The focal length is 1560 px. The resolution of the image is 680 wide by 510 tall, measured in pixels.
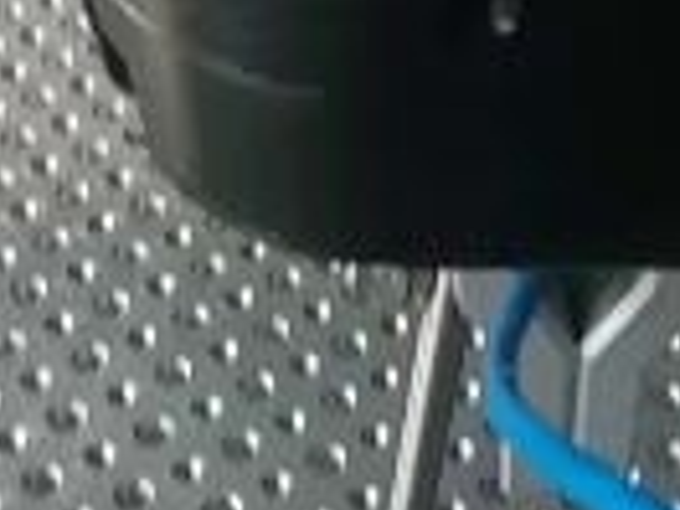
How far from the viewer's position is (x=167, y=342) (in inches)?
15.06

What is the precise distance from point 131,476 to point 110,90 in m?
0.151

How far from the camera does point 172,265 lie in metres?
0.405

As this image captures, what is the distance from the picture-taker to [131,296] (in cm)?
39.5

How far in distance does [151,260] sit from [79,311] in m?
0.027

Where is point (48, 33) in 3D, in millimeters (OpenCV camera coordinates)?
(-86, -65, 482)

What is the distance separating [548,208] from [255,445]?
27.6cm

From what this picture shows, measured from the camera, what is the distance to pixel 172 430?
36.2 centimetres

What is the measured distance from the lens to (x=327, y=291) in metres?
0.403

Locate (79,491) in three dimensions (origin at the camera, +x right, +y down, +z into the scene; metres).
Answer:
(-0.057, 0.052, 0.343)

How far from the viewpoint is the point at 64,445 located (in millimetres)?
353

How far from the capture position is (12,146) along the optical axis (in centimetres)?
44.2

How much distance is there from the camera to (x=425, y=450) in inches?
10.31

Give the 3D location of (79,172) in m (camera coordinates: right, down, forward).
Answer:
(-0.070, -0.022, 0.431)

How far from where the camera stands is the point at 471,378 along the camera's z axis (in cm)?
37.9
